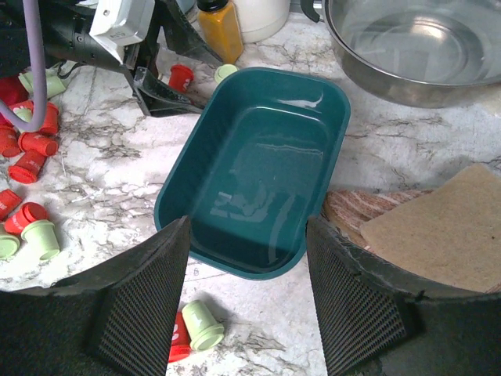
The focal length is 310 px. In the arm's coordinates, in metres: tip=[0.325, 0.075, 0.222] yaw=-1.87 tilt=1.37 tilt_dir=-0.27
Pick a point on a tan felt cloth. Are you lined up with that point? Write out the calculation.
Tan felt cloth: at (442, 235)
Going straight down, the gripper lands at: (275, 296)
Offset right in the picture ≈ 0.159 m
Offset up in the picture ≈ 0.041 m
Picture right, in the arm's axes = (cos(yaw), sin(yaw)) = (cos(-1.87), sin(-1.87)) = (-0.295, -0.956)
Picture up, in the arm's axes = (-sin(yaw), cos(yaw)) = (0.956, -0.295)
Move = offset right × picture right + offset up × picture up = 0.159 × (-0.295, -0.956) + 0.041 × (0.956, -0.295) = (-0.008, -0.164) m
Target = tip + move = (0.325, 0.075) + (-0.008, -0.164) = (0.317, -0.089) m
Length of the move = √((-0.008)² + (-0.164)²) = 0.164 m
Lined up (within 0.02 m)? 0.164 ≥ 0.02, so no
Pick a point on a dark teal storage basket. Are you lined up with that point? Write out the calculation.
Dark teal storage basket: at (251, 174)
Going straight down, the gripper lands at: (275, 296)
Offset right in the picture ≈ -0.026 m
Offset up in the picture ≈ 0.148 m
Picture right, in the arm's axes = (cos(yaw), sin(yaw)) = (cos(-1.87), sin(-1.87)) = (-0.295, -0.956)
Picture up, in the arm's axes = (-sin(yaw), cos(yaw)) = (0.956, -0.295)
Move = offset right × picture right + offset up × picture up = -0.026 × (-0.295, -0.956) + 0.148 × (0.956, -0.295) = (0.149, -0.019) m
Target = tip + move = (0.325, 0.075) + (0.149, -0.019) = (0.474, 0.056) m
Length of the move = √(0.149² + (-0.019)²) = 0.150 m
Lined up (within 0.02 m)? 0.150 ≥ 0.02, so no
